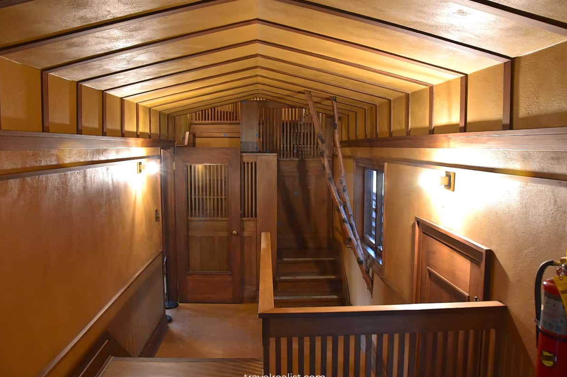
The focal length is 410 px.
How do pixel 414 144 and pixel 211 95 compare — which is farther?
pixel 211 95

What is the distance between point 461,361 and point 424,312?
0.62 meters

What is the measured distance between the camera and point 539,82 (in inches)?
82.1

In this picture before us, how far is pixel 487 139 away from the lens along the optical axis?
2.42 m

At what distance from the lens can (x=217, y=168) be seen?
6749mm

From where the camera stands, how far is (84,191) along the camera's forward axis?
10.6ft

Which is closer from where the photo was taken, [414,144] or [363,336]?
[414,144]

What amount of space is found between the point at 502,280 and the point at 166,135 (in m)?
5.09

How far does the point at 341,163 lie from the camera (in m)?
5.23

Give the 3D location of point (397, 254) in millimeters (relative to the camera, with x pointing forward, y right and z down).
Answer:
(4143, 1148, 659)

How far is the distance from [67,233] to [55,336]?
0.69 metres

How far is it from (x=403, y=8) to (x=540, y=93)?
2.67 feet

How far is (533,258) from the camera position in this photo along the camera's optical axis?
6.86 feet

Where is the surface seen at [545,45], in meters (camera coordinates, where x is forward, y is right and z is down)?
(2.01, 1.28, -0.70)

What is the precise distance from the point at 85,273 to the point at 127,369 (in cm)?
91

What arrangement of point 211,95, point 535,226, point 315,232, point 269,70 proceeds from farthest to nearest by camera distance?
point 315,232, point 211,95, point 269,70, point 535,226

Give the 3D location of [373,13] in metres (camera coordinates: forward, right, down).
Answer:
(2.25, 0.49, -0.95)

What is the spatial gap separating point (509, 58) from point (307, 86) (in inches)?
113

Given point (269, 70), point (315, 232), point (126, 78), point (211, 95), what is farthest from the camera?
point (315, 232)

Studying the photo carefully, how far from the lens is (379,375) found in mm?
2395

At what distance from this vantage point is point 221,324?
5.98 m

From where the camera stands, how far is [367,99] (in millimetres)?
4843

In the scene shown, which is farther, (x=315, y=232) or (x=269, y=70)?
(x=315, y=232)
